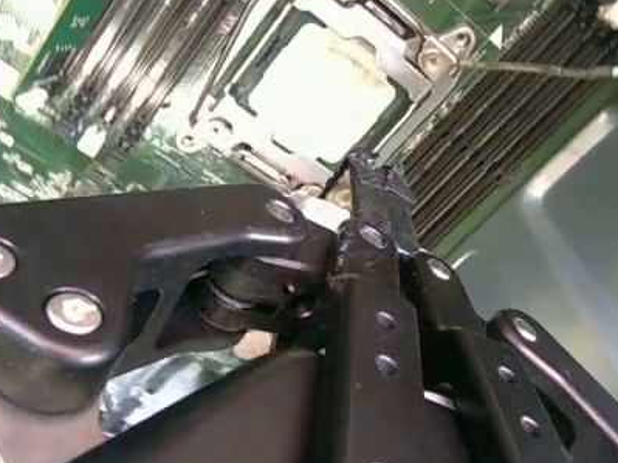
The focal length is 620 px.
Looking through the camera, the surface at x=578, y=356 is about 0.187 meters away.
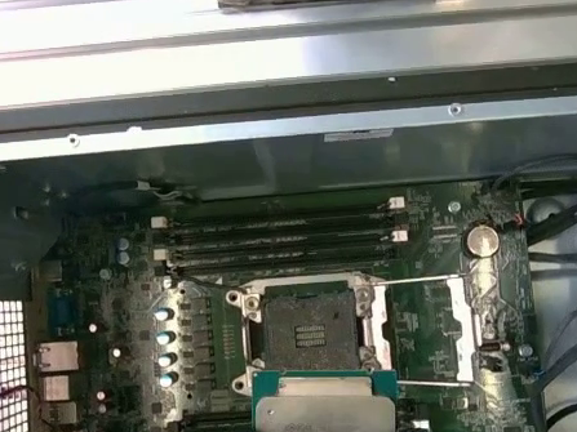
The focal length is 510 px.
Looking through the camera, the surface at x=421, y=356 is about 0.316 meters away.
